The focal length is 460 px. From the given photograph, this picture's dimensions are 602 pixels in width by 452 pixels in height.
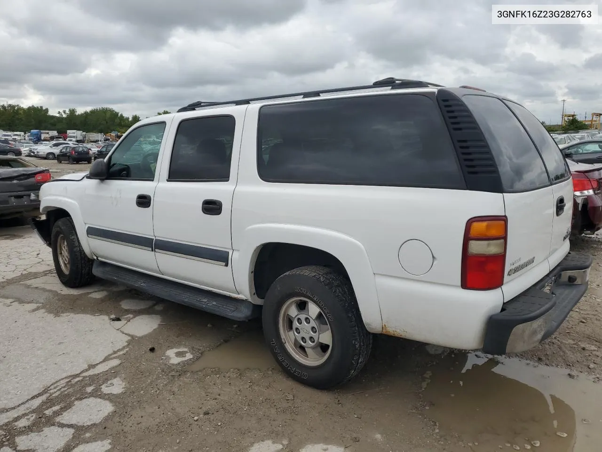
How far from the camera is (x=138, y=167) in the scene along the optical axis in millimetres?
4148

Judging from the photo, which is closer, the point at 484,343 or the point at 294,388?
the point at 484,343

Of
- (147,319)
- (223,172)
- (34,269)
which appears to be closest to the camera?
(223,172)

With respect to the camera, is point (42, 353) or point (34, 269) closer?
point (42, 353)

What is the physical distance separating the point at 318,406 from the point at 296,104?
77.0 inches

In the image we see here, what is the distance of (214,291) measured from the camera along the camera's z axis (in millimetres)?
3598

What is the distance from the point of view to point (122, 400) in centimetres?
296

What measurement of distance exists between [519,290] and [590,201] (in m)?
3.88

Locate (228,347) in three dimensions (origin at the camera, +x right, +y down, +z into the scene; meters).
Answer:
(-0.58, 0.96, 3.69)

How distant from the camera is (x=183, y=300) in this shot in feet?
12.2

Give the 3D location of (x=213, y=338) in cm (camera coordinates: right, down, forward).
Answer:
(-73, 94, 386)

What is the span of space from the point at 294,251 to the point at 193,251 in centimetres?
83

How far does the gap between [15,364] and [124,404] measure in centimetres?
119

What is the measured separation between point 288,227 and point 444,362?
1.58 meters

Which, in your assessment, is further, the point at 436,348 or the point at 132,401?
the point at 436,348

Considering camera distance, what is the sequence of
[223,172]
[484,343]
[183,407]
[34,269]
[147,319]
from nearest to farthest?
[484,343]
[183,407]
[223,172]
[147,319]
[34,269]

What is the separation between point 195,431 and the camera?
2652 millimetres

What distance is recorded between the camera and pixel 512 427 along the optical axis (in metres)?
2.63

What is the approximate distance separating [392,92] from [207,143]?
1.57m

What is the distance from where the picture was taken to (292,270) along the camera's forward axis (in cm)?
306

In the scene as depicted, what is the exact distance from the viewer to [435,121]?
2.50m

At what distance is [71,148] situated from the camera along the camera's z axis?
3416 cm

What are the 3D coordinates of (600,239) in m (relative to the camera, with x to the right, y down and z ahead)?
(4.49, 0.21, 6.96)
